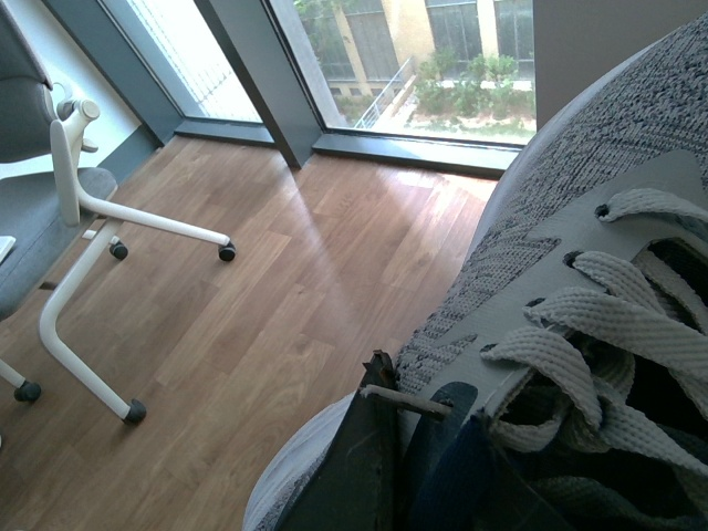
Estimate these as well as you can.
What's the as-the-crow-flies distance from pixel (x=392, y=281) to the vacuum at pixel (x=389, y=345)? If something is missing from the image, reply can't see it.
can't see it
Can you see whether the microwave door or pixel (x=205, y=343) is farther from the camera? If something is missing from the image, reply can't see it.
can't see it
What depth does the camera see pixel (x=91, y=38) at?
1578 millimetres
